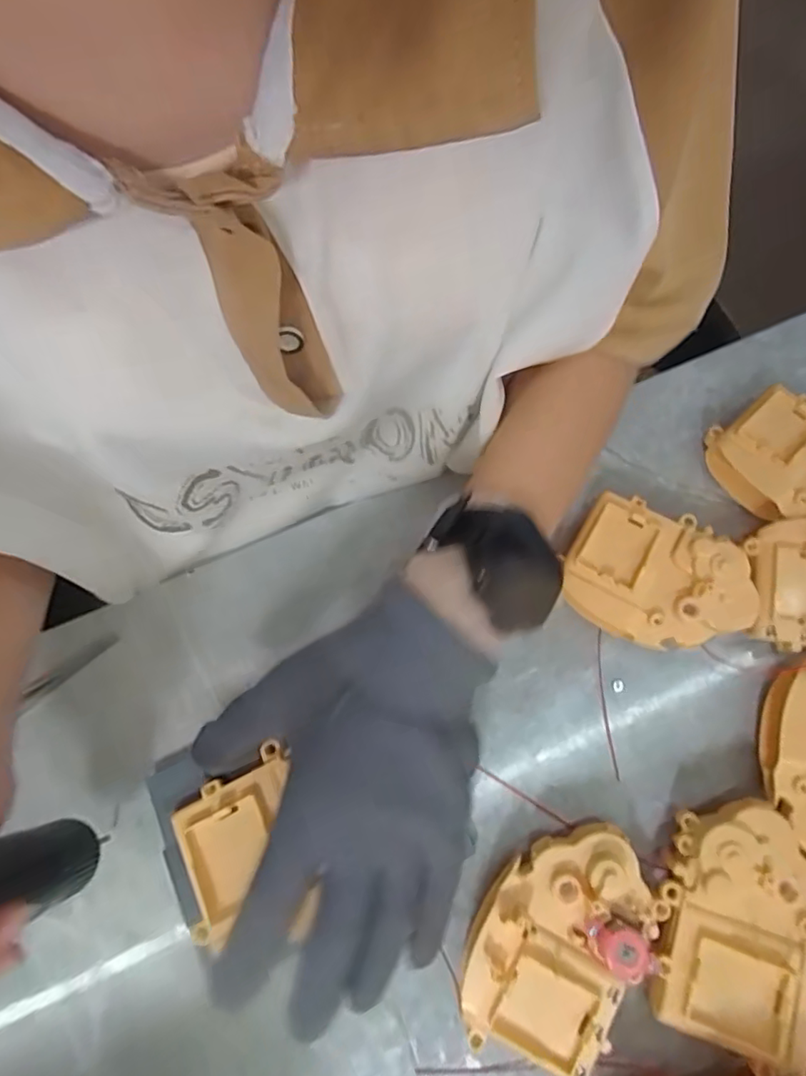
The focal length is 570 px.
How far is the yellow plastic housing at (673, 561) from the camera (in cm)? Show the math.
Opposite edges: (569, 549), (759, 613)
Real size: about 11.0 cm
Size in the image = sqrt((759 - 569)^2 + (613 - 549)^2) = 200 px
Distance = focal length * real size / size in the image = 570 * 11.0 / 200 = 31.4 cm
